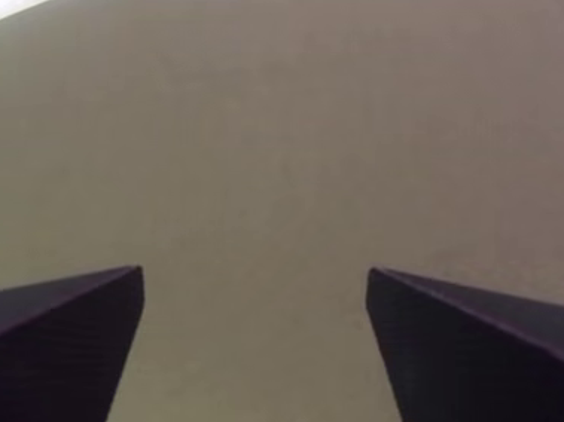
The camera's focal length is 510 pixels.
Question: What's the camera depth reading for the surface at (63, 135)? [meters]
Answer: around 0.365 metres

Question: Distance, the surface at (246, 303) to the surface at (421, 176)? [meters]
Answer: around 0.134 metres

Question: the camera and the surface at (448, 116) more than 0.7 metres apart?
Answer: no

Question: Is the surface at (246, 303) or is the surface at (79, 17) the farther one from the camera?
Answer: the surface at (79, 17)

Question: I'd like the distance from the camera to the surface at (421, 176). [meters]
Answer: around 0.314 metres

Question: Estimate the camera's range to the surface at (343, 153). [meters]
Answer: around 0.327 metres

